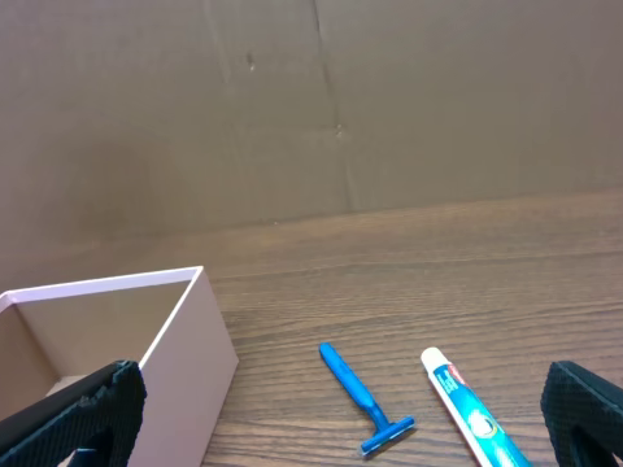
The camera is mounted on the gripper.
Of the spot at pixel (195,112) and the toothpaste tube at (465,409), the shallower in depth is the toothpaste tube at (465,409).
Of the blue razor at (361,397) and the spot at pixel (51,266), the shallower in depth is the blue razor at (361,397).
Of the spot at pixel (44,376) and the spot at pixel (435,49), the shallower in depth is the spot at pixel (44,376).
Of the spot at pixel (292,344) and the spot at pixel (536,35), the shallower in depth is the spot at pixel (292,344).
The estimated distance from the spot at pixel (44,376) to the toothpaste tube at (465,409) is 14.7 inches.
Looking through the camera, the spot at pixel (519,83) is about 20.4 inches away.
